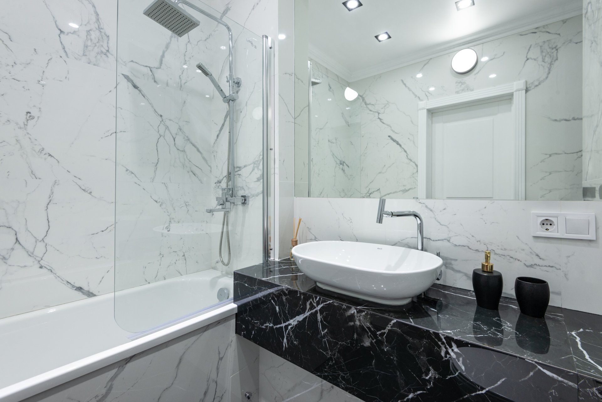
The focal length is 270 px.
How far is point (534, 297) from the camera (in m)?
0.862
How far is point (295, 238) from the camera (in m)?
1.708
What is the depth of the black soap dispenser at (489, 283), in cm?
93.5
